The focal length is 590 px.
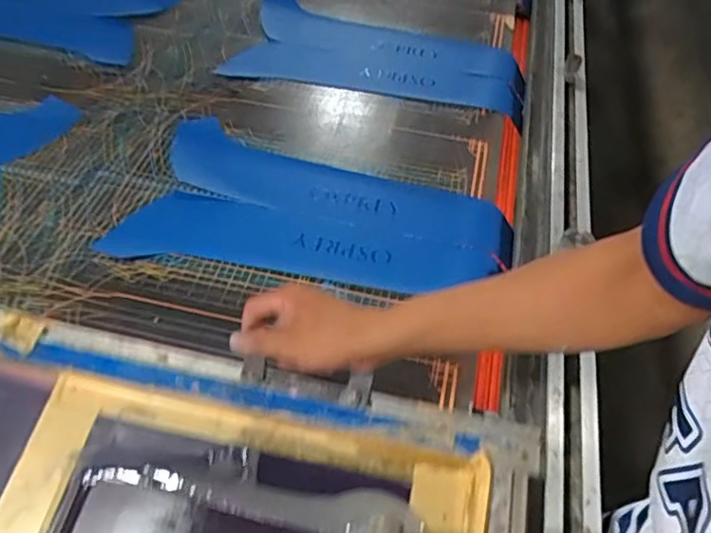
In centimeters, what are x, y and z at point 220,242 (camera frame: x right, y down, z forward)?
(-16.1, -2.9, 70.1)

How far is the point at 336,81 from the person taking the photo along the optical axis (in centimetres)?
89.3

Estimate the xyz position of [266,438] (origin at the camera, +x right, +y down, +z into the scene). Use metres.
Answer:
(-0.076, 0.147, 0.502)

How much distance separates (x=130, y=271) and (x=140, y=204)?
0.11 metres

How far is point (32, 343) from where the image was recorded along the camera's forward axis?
19.84 inches

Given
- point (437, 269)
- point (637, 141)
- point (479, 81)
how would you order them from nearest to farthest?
point (437, 269), point (479, 81), point (637, 141)

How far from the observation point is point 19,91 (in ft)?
2.94

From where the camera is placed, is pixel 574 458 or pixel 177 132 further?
pixel 177 132

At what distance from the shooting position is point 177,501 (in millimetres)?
474

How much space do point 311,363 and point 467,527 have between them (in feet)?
0.61

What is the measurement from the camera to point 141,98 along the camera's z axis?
2.920 ft

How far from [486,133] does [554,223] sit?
7.18 inches

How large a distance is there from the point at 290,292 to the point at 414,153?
1.332 ft

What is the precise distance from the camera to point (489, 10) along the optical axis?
1.00 meters

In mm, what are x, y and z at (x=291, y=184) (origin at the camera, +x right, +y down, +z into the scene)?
(-83, -107, 762)

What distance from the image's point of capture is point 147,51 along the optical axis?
973 mm

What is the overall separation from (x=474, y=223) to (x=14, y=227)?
566mm

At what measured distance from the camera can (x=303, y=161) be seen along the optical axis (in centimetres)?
79.2

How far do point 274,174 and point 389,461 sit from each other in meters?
0.42

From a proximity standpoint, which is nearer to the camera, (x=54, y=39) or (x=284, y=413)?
(x=284, y=413)

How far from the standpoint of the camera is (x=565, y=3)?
98.5 centimetres

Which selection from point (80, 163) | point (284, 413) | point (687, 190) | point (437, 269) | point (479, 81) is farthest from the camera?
point (479, 81)

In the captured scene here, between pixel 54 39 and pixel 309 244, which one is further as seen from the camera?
pixel 54 39
